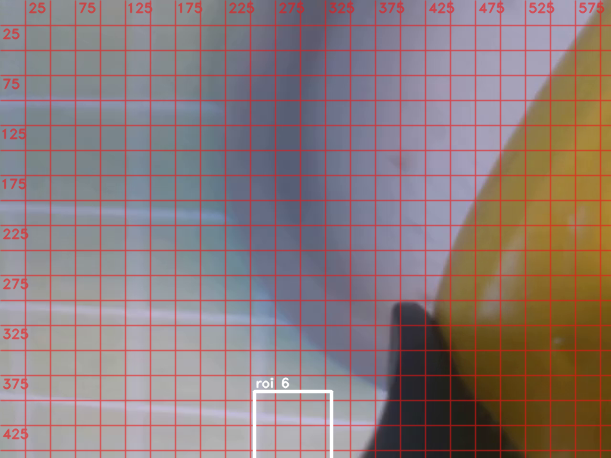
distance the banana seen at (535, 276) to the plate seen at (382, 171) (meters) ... 0.104
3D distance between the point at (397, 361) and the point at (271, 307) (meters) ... 0.117
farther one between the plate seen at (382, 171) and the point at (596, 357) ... plate seen at (382, 171)
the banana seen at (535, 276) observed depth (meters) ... 0.093
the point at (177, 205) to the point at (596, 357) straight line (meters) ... 0.146
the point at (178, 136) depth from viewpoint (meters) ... 0.198
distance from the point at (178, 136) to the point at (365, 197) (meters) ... 0.067
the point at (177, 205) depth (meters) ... 0.203
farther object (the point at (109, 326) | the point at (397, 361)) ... point at (109, 326)
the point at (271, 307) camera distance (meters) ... 0.206
